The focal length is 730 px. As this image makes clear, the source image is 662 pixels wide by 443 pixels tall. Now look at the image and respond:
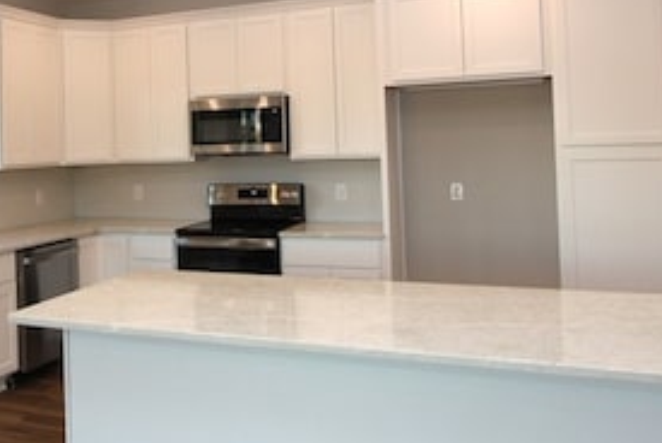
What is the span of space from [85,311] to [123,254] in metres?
2.56

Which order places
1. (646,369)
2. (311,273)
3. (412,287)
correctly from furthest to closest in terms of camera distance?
(311,273), (412,287), (646,369)

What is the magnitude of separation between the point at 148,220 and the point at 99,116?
2.78 feet

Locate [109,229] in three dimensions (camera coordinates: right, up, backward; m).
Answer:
(-1.52, -0.05, -4.85)

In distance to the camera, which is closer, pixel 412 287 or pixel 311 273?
pixel 412 287

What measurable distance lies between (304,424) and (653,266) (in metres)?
2.25

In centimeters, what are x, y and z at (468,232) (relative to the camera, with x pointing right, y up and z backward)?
(84, -4, -482)

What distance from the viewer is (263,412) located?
2.47m

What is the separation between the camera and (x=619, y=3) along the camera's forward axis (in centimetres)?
383

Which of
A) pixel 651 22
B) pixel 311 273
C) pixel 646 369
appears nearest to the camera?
pixel 646 369

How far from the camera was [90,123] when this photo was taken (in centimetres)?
493

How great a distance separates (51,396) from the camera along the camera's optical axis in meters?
4.20

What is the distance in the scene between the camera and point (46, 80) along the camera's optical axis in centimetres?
466

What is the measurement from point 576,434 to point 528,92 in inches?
110

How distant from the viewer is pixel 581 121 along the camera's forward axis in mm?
3939

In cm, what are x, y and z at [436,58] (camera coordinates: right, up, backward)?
(58, 93, -416)

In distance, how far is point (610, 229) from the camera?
3939 mm

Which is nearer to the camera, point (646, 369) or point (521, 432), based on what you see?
point (646, 369)

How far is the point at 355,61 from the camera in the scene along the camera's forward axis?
4499mm

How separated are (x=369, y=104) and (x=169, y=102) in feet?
4.59

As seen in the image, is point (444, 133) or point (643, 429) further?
point (444, 133)

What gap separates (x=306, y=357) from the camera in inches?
94.5

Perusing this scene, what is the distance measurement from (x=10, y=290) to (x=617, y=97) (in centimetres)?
350
